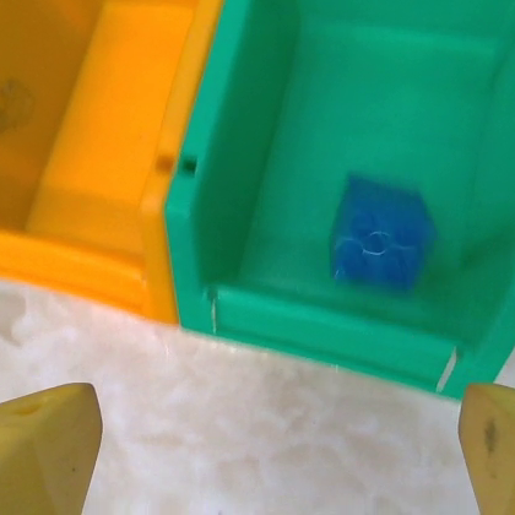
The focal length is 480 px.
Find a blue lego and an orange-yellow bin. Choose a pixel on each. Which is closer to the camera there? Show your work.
Blue lego: at (384, 229), depth ≈ 19.8 cm
Orange-yellow bin: at (47, 104), depth ≈ 25.3 cm
Comparison: 19.8 < 25.3
Answer: blue lego
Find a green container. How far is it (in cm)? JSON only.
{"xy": [397, 55], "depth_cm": 24.2}
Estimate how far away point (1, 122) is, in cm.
22.7
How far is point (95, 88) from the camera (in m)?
0.268
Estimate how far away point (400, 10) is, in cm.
22.9
